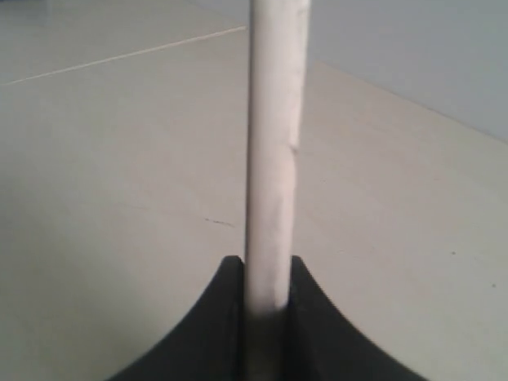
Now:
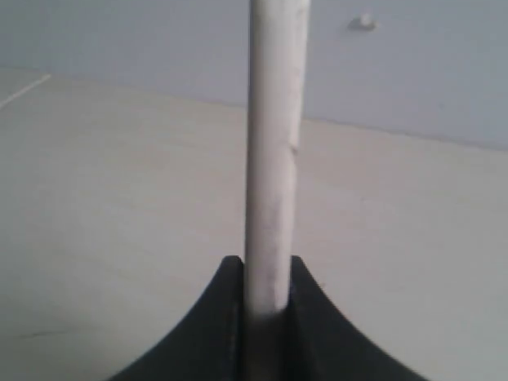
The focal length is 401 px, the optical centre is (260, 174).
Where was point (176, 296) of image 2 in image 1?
[343, 240]
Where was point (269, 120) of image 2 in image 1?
moved
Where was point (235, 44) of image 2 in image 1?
[448, 44]
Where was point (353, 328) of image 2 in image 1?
on the gripper
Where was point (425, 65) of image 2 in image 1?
out of view
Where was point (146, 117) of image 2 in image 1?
[327, 86]
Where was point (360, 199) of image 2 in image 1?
out of view
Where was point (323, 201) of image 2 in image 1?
[498, 216]
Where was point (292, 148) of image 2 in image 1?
moved
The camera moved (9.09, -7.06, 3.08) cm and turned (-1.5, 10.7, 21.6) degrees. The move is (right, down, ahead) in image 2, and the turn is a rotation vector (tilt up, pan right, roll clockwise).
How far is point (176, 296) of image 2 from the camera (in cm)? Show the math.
Same point in image 1: (343, 240)
Lens distortion: small
Corrected for the turn = (343, 240) rotated by (1.5, -10.7, -21.6) degrees = (284, 208)
Shift in x = 284 - 176 = 108 px
Pixels from centre = 284 - 260 = 24 px
Depth = (focal length · move right - pixels from centre · move ahead) / shift = (401 · 9.09 - 24 · 3.08) / 108 = (3645.09 - 73.92) / 108 = 3571.17 / 108 = 33.1 cm
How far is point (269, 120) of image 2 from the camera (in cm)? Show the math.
Same point in image 1: it moved, so can't triangulate
Depth ≈ 7.5 cm
